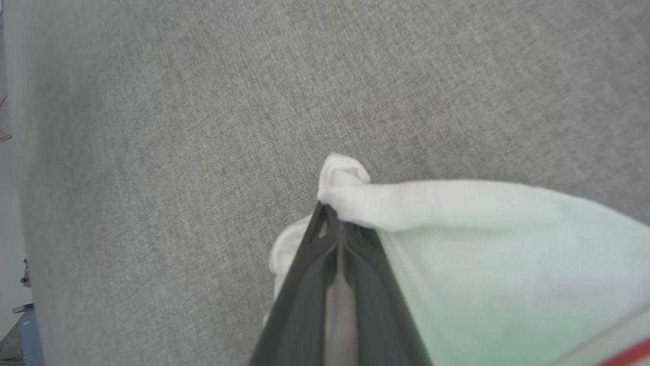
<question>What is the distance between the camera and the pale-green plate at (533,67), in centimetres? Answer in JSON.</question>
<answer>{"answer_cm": null}</answer>
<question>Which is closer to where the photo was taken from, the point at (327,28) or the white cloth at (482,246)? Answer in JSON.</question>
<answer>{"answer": "white cloth at (482,246)"}</answer>
